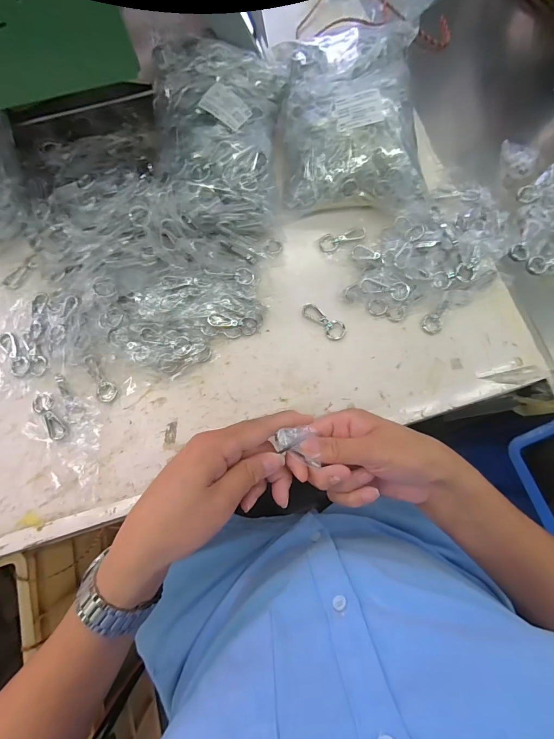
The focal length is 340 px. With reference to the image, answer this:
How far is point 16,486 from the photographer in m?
0.35

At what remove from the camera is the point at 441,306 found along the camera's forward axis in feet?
1.31

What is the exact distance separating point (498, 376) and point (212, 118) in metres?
0.43

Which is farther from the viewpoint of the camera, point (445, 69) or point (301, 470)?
point (445, 69)

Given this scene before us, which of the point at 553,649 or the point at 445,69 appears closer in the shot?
the point at 553,649

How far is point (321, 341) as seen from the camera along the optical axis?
15.81 inches

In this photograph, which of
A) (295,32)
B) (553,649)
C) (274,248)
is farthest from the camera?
(295,32)

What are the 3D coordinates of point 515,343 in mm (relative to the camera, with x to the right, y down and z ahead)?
(280, -30, 401)

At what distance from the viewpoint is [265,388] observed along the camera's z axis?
0.39 metres

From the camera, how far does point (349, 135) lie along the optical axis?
0.38m

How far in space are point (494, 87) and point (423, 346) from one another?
699mm

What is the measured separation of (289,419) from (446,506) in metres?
0.16

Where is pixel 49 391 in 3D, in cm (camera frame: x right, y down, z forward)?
(-25.0, 2.4, 37.5)

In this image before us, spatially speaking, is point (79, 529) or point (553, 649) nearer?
point (553, 649)

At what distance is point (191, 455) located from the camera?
266mm

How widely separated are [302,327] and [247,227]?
0.440ft

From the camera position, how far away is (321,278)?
421 mm

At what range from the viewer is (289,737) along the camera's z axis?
0.18m

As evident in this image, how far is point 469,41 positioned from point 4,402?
1.05 metres

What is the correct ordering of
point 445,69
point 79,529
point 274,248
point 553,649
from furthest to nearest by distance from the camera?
1. point 445,69
2. point 274,248
3. point 79,529
4. point 553,649

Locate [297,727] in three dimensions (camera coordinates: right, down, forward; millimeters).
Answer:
(11, 195, 186)

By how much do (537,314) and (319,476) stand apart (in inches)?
13.09

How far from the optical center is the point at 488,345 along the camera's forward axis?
39.9cm
